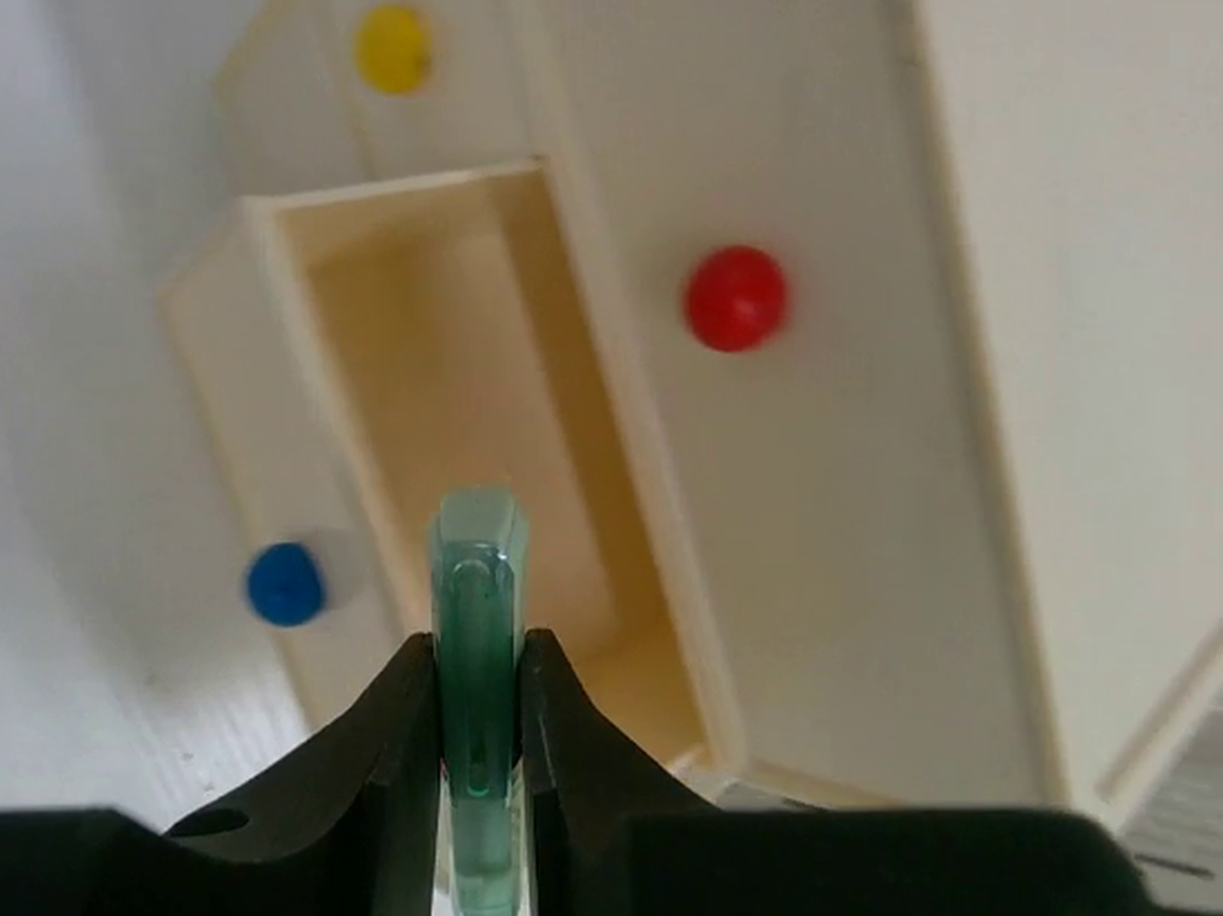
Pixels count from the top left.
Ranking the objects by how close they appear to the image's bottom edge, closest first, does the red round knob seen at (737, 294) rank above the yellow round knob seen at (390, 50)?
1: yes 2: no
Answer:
1
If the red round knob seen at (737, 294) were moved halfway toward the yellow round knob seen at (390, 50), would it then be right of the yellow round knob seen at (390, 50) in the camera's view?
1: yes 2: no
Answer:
1
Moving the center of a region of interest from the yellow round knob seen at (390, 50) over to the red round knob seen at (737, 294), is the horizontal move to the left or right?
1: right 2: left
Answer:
1
